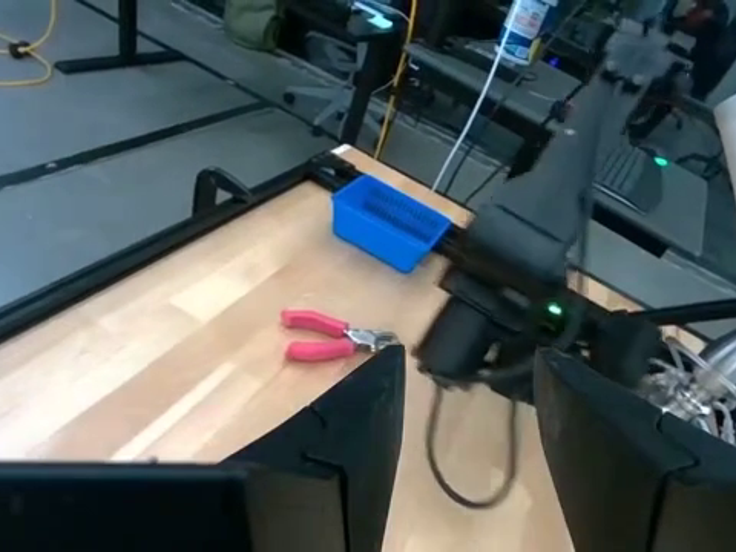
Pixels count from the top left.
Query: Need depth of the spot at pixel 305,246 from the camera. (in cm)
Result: The camera is 68.7 cm from the spot at pixel 305,246.
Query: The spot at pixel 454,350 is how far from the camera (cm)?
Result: Looks like 37.2 cm.
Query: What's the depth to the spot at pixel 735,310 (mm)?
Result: Around 584 mm.
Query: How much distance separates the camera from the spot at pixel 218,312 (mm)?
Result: Close to 551 mm.
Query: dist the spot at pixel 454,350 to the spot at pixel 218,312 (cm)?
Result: It comes to 28.8 cm.
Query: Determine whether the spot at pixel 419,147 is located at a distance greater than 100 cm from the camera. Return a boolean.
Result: true
